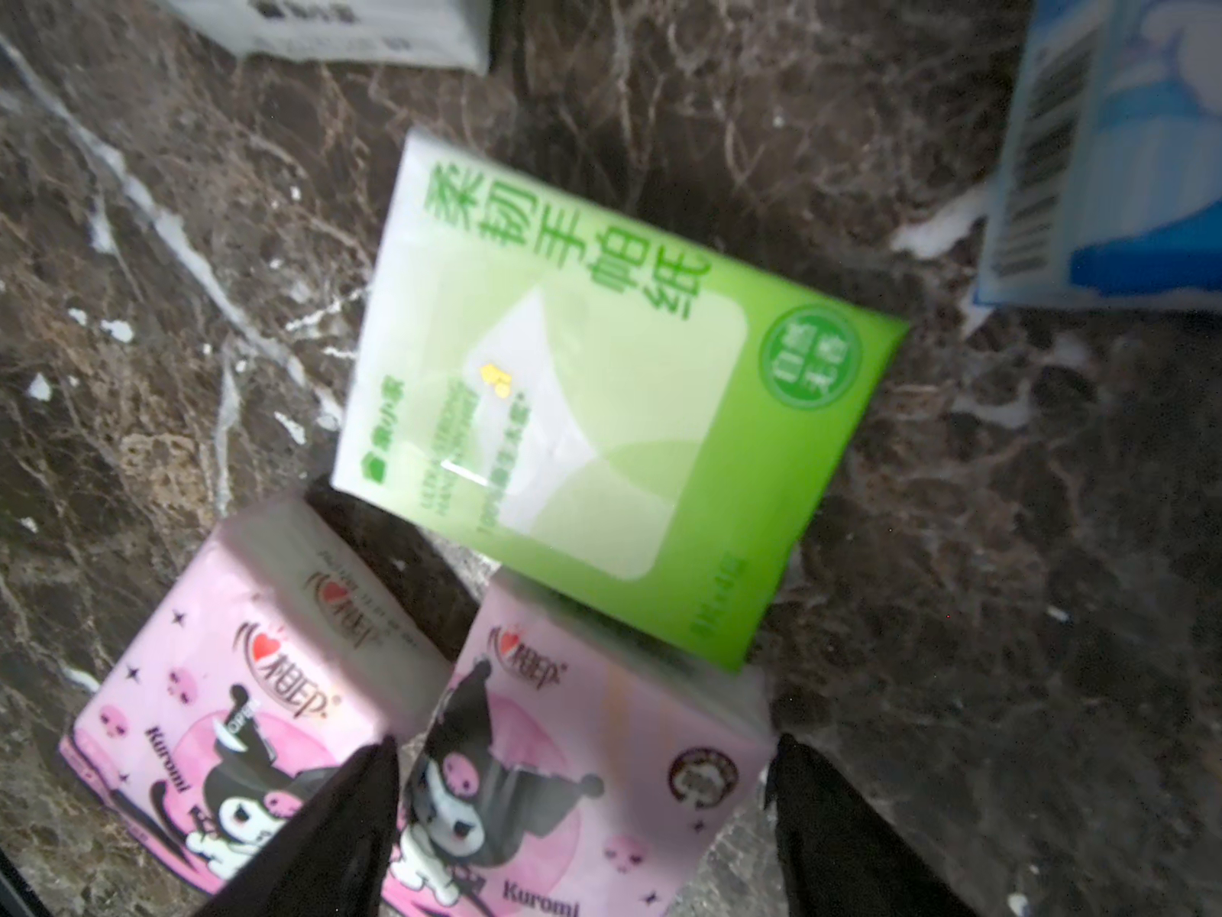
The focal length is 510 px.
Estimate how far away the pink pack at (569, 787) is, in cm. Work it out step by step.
Actual span ≈ 5.2 cm
Edges: (427, 733), (713, 843)
Span in the image = √((713 − 427)² + (843 − 733)²) = 306 px
Depth = focal length × actual span / span in the image = 510 × 5.2 / 306 = 8.7 cm
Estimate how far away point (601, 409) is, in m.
0.07
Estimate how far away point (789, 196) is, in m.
0.09
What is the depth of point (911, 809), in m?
0.10
